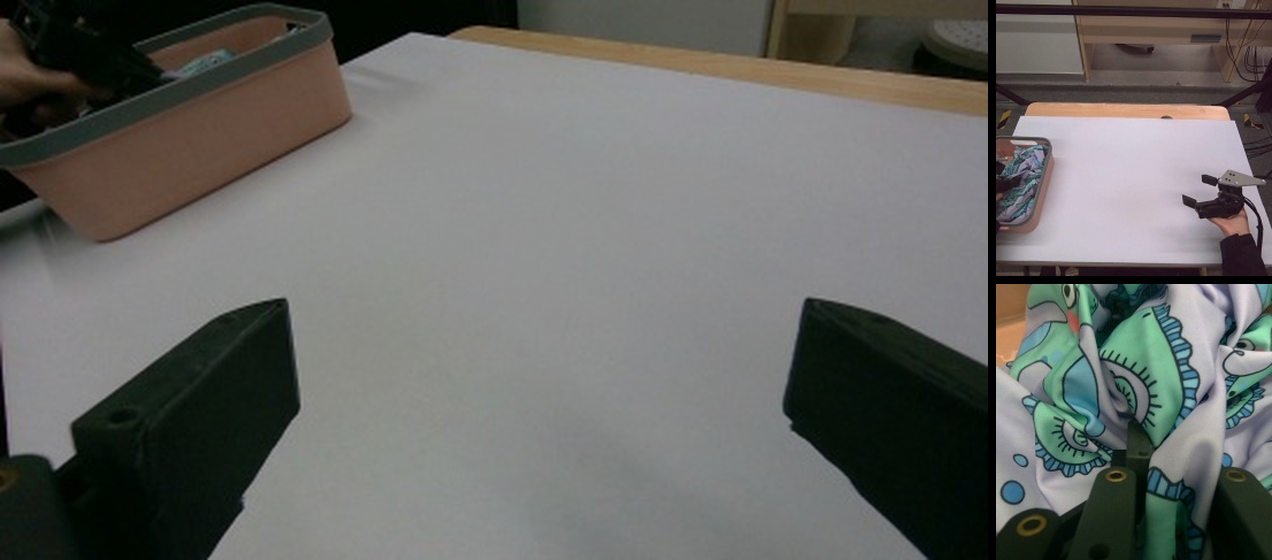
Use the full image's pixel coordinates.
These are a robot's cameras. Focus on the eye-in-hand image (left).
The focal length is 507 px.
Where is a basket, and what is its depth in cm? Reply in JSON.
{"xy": [173, 128], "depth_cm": 37.4}
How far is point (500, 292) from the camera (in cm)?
26.4
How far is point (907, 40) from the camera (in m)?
1.632
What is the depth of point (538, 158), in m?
0.360
